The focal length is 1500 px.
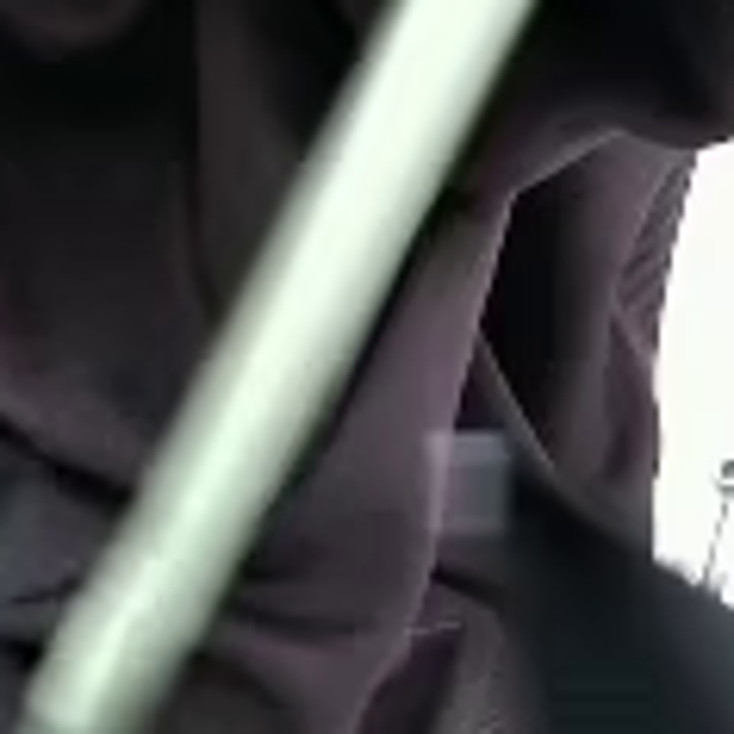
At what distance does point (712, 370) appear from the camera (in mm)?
397

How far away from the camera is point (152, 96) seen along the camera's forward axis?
0.286m

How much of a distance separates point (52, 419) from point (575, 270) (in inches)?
5.08

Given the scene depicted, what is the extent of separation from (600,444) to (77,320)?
0.134 meters

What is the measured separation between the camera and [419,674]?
12.53 inches

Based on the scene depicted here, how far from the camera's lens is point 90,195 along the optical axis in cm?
28.4

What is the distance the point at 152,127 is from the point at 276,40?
0.029 metres

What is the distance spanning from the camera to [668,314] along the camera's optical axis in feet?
1.277

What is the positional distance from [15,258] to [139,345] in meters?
0.029

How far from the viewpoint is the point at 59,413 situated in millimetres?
269

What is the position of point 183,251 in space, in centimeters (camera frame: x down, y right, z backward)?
(-2.2, -3.5, -28.7)

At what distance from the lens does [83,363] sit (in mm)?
275

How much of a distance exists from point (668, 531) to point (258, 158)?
0.160 m

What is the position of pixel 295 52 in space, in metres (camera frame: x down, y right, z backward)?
(-0.060, -0.014, -0.285)

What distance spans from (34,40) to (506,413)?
0.128m

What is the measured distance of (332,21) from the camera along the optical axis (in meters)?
0.288

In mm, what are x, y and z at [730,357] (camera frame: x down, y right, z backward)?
(-3, 94, -400)

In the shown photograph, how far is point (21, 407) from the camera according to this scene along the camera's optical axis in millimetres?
266
